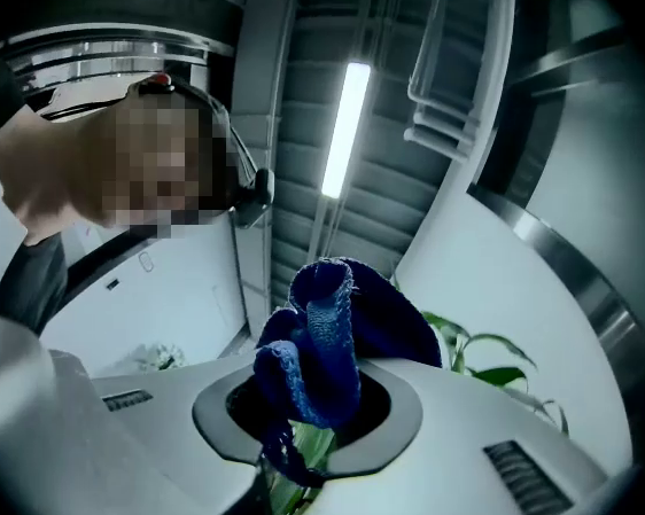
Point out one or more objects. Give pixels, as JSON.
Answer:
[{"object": "green leaf", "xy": [289, 483]}, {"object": "cloth", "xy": [320, 351]}]

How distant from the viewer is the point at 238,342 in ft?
13.766

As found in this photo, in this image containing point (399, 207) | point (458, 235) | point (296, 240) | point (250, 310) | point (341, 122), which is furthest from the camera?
point (250, 310)

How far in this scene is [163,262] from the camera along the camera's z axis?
1807mm

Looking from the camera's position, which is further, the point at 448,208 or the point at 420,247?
the point at 420,247

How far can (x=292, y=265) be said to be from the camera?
9.643 feet

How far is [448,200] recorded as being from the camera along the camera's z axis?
49.63 inches

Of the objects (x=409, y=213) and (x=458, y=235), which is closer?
(x=458, y=235)

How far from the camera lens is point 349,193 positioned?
6.381 feet

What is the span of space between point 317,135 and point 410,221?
56.24 inches

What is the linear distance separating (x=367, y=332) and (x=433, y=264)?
55.03 inches

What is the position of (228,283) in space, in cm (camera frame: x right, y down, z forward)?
(-197.5, 56.7, 338.3)

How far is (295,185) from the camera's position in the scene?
82.57 inches

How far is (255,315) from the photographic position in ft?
12.379

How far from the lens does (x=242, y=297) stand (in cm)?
406.2

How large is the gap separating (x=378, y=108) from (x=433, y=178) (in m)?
0.890

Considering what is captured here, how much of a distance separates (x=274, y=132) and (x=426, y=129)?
4.965 feet

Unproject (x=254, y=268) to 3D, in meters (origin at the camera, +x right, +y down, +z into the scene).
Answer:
(-1.131, 0.193, 2.759)
